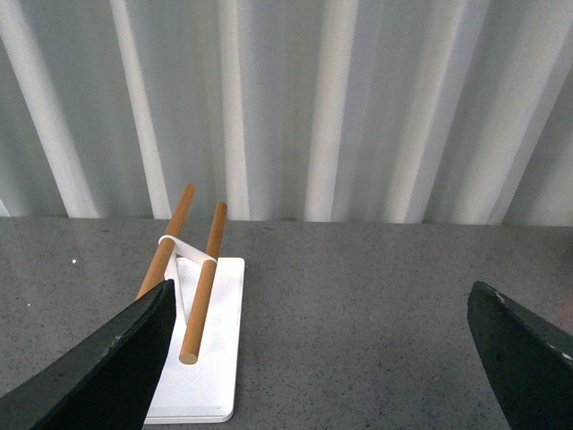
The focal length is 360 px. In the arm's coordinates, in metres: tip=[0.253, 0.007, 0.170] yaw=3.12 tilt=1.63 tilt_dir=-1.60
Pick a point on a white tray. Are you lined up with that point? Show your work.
White tray: pixel (195, 393)
Spot straight below the gripper: below the image
Error right in the image ~ -0.095 m
Error up in the image ~ 0.170 m
Image right, in the arm's axes = (cos(yaw), sin(yaw)) = (cos(3.12), sin(3.12)) = (-1.000, 0.022)
Image up, in the arm's axes = (-sin(yaw), cos(yaw)) = (-0.022, -1.000)
Move = error right * image right + error up * image up = -0.095 * (-1.000, 0.022) + 0.170 * (-0.022, -1.000) = (0.091, -0.172) m
Goal = tip + move = (0.253, 0.007) + (0.091, -0.172) = (0.344, -0.165) m
Distance to move = sqrt(0.091**2 + (-0.172)**2) = 0.195 m
Lined up (within 0.02 m)? 0.195 >= 0.02, so no
